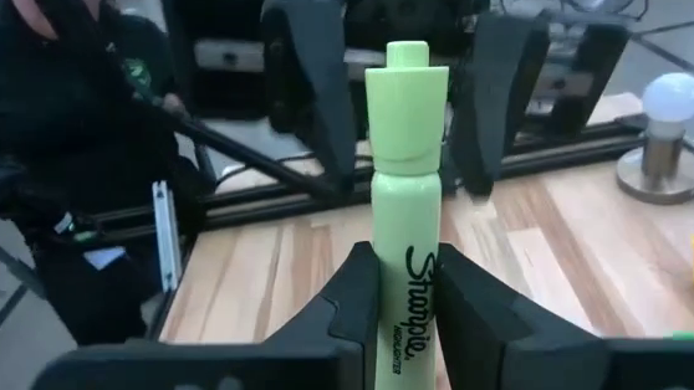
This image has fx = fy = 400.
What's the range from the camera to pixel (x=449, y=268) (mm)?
Roughly 87 millimetres
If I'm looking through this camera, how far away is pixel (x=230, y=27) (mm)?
Roughly 158 millimetres
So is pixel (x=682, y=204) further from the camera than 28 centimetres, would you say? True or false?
True
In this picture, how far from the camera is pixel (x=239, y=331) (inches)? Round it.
Roughly 19 inches
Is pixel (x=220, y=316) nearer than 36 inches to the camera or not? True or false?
True
